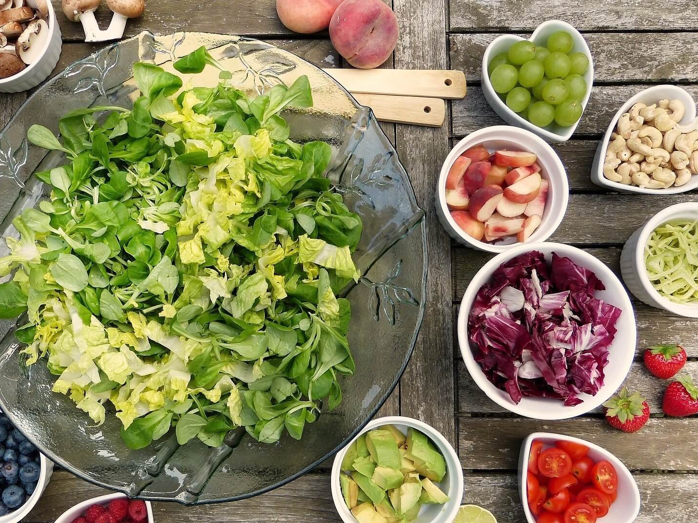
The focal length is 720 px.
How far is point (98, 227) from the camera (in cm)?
44.7
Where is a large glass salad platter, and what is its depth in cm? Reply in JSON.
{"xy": [366, 297], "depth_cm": 47.6}
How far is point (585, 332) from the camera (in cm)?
49.6
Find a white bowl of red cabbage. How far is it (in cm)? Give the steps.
Location: (547, 330)
Opposite edges: (474, 276), (617, 386)
Span in pixels = sqrt((617 - 474)^2 + (386 - 276)^2) = 180 px
True span: about 12.8 cm
Distance = focal length * true span / span in pixels = 720 * 12.8 / 180 = 51.2 cm
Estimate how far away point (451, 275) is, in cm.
56.7
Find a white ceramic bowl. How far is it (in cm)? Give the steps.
Location: (615, 349)
Opposite edges: (457, 329), (634, 342)
Span in pixels = sqrt((634 - 457)^2 + (342 - 329)^2) = 177 px
True span: about 12.7 cm
Distance = focal length * true span / span in pixels = 720 * 12.7 / 177 = 51.7 cm
